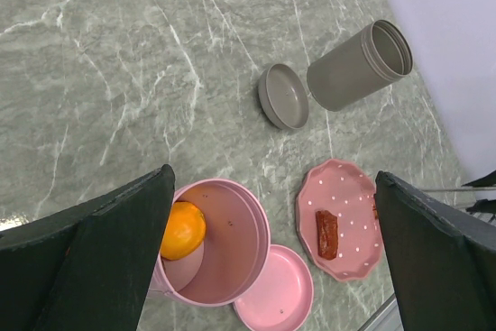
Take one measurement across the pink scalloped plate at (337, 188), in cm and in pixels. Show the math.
Physical span ≈ 19.2 cm
Edges: (330, 160), (345, 281)
Apparent span = √((345 - 330)² + (281 - 160)²) = 122 px
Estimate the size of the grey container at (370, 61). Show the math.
Physical span ≈ 18.2 cm
Edges: (311, 90), (405, 41)
Apparent span = √((405 - 311)² + (90 - 41)²) = 106 px
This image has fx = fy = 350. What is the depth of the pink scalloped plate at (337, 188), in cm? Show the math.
Distance = focal length · physical span / apparent span = 350 · 19.2 / 122 = 55.1 cm
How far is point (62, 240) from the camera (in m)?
0.078
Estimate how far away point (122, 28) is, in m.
0.466
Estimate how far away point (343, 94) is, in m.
0.617
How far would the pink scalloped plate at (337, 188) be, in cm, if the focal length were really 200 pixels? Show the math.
Distance = focal length · physical span / apparent span = 200 · 19.2 / 122 = 31.5 cm
